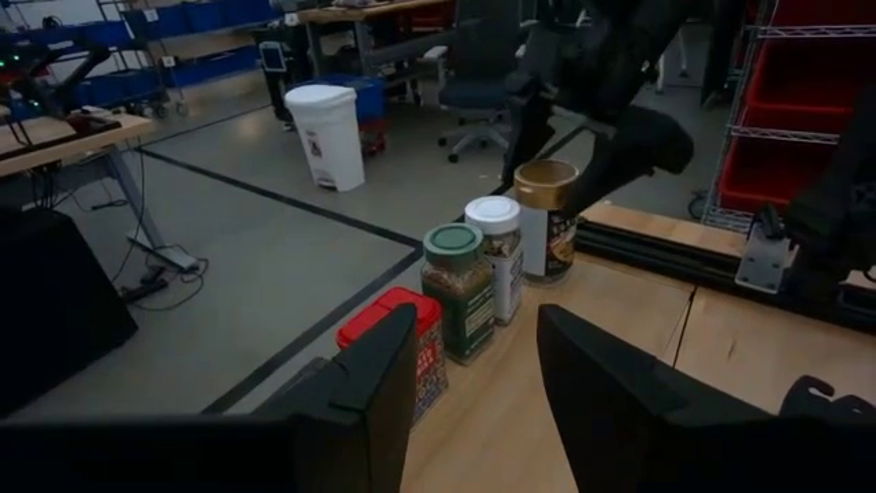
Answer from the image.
I'm about to grab the lid located at <490, 211>. How wide is it? Answer in centimeters. Round it.
4
What depth would a depth sensor at the camera report for the wide tan-lidded jar located at <545, 177>? Answer in centimeters. Round it.
39
Camera distance of the lid located at <490, 211>? Answer in centimeters. Round it.
35
